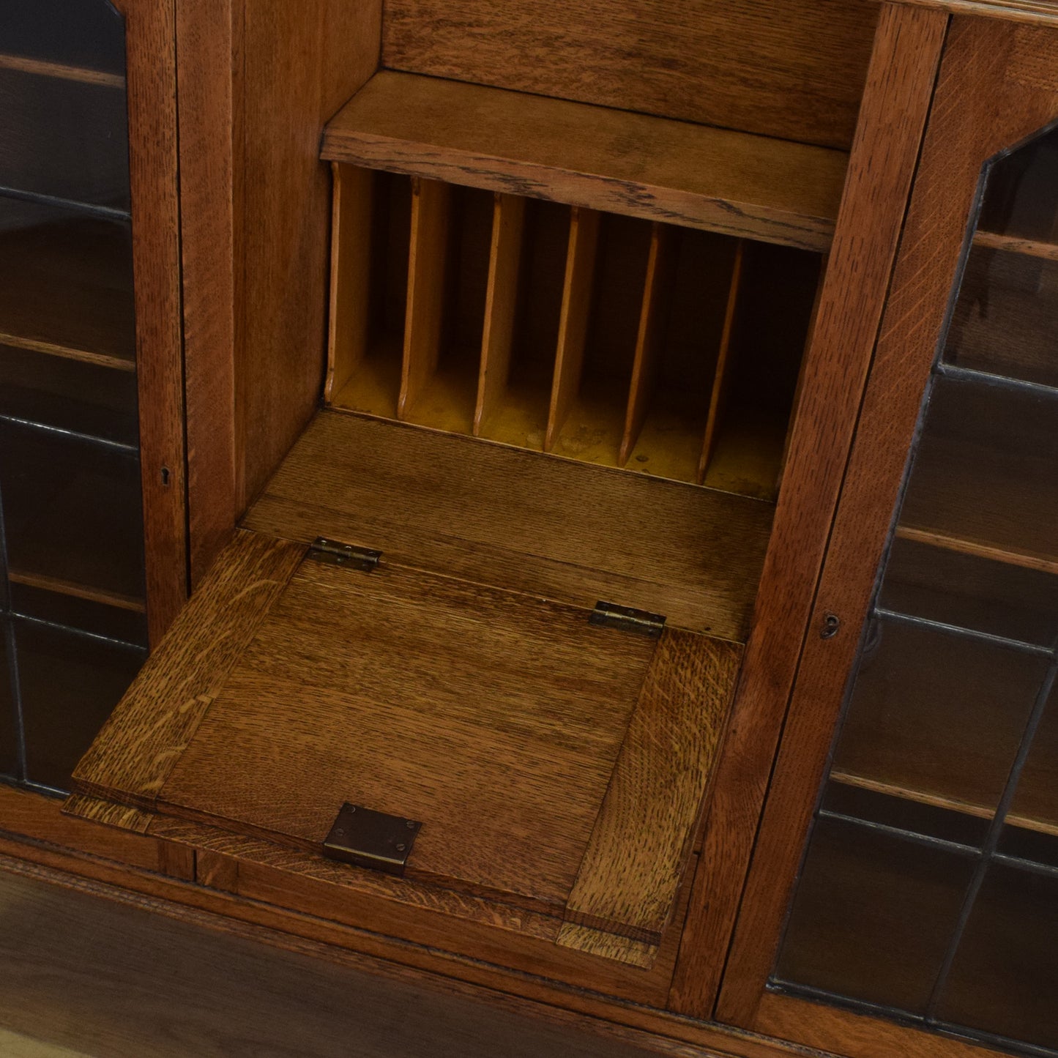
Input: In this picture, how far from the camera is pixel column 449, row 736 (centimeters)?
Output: approx. 154 cm
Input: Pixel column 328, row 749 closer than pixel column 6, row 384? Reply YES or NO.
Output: YES
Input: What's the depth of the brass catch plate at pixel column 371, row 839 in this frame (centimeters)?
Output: approx. 147 cm
